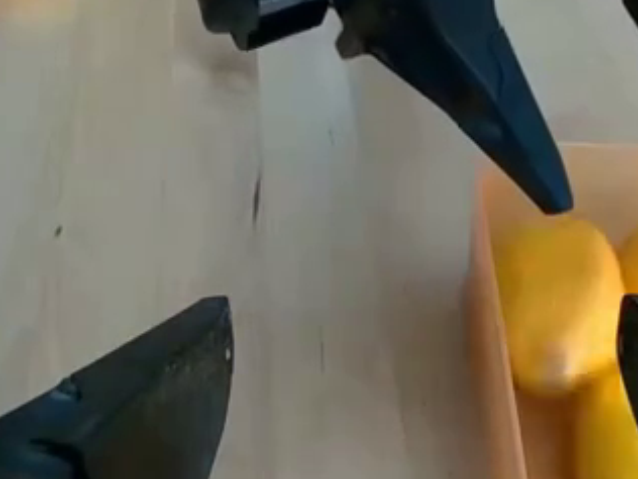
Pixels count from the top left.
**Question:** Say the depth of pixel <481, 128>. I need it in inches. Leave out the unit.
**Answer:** 6.9

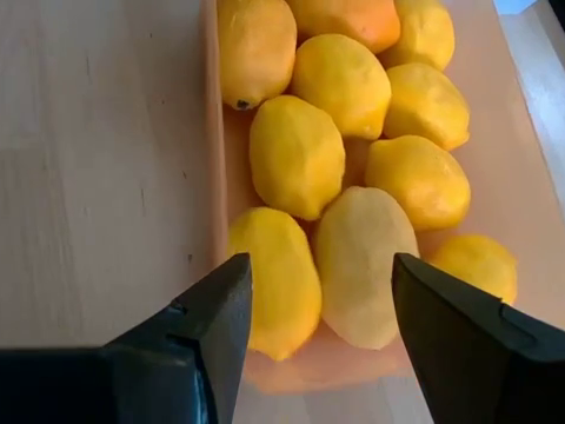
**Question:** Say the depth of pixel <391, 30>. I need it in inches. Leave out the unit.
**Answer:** 9.6

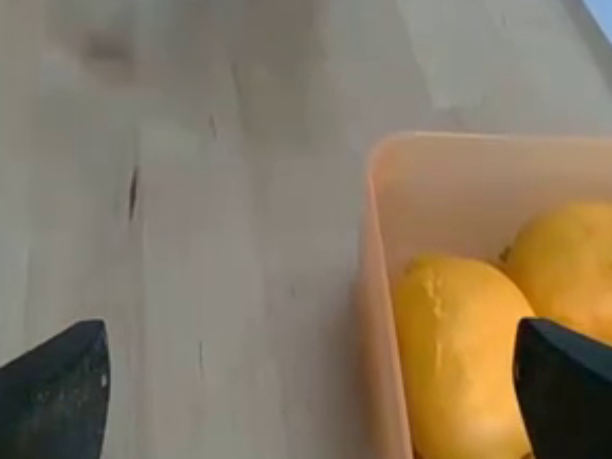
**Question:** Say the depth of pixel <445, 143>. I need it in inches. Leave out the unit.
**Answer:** 9.6

